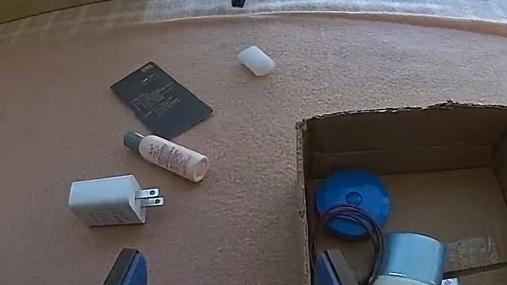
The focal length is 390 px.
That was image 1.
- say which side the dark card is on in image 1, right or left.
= left
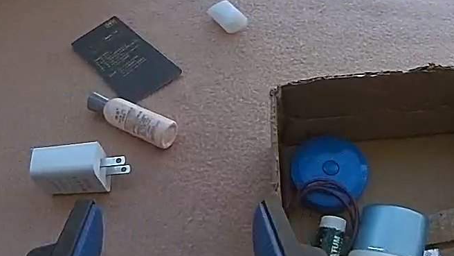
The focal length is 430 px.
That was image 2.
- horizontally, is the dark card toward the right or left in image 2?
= left
